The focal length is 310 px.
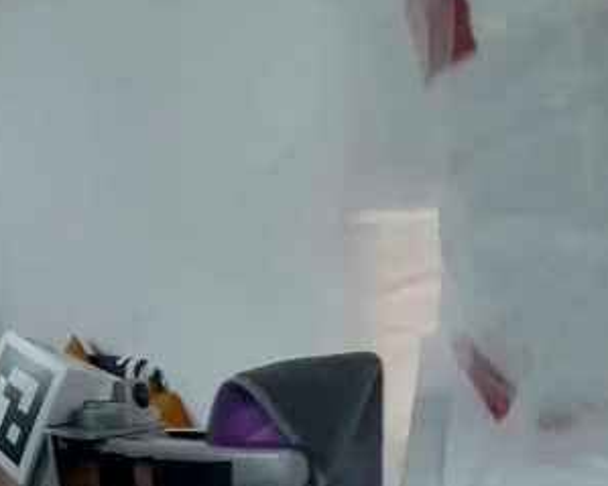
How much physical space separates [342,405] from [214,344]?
2.140 ft

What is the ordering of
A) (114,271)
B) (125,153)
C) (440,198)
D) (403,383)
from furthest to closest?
(114,271), (125,153), (403,383), (440,198)

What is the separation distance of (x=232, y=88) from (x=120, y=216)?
432 millimetres

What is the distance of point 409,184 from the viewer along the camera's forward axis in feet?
1.595

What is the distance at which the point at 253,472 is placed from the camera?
0.113 meters

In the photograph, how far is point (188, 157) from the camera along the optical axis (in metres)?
0.627

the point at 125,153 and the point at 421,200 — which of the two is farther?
the point at 125,153

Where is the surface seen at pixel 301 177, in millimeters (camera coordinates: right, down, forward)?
(-4, -113, 552)

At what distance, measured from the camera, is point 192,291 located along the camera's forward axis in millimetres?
716

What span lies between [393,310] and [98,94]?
0.824 metres

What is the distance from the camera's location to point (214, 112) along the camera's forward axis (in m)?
0.581

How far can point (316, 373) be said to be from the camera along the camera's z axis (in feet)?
0.541

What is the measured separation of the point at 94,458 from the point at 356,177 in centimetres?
49.8

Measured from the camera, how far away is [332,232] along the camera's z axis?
0.555 m

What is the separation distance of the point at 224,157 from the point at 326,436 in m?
0.554

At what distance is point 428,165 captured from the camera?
0.469 meters

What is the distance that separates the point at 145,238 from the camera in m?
0.730

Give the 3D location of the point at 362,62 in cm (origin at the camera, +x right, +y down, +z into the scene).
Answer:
(8.7, -28.3, 47.0)

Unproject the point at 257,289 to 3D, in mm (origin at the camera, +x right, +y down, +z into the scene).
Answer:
(-100, 96, 645)

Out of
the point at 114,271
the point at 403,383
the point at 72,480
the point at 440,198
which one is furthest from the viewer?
the point at 114,271

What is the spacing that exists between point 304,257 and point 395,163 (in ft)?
0.757

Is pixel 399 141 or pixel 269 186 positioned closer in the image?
pixel 399 141
